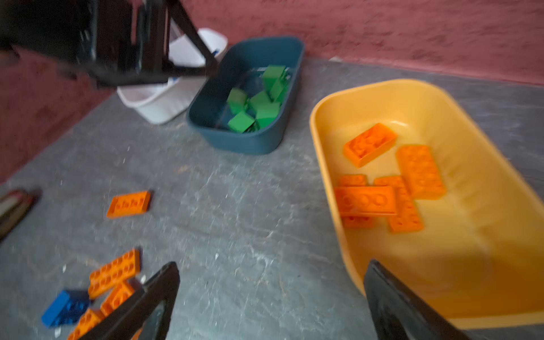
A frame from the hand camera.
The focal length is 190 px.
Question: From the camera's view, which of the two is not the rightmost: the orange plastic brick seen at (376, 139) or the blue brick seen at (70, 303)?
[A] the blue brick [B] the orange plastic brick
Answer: [A]

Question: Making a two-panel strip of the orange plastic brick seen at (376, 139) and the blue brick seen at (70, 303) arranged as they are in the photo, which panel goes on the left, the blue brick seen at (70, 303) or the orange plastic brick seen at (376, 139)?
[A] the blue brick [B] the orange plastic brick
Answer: [A]

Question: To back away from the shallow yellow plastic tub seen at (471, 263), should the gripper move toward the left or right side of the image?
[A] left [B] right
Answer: [A]

